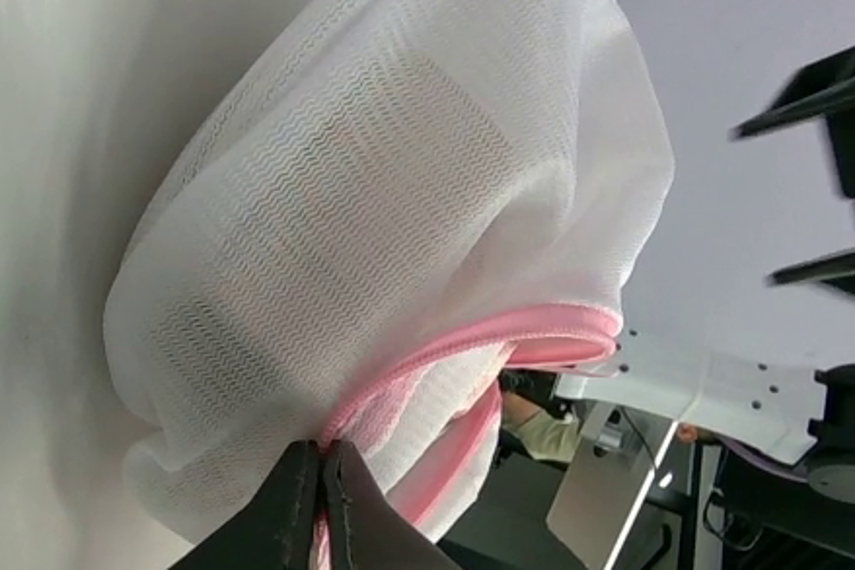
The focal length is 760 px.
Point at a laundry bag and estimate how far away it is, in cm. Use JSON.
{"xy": [411, 211], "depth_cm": 13.6}
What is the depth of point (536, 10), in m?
0.140
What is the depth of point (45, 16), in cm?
10.1
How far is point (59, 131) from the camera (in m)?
0.114
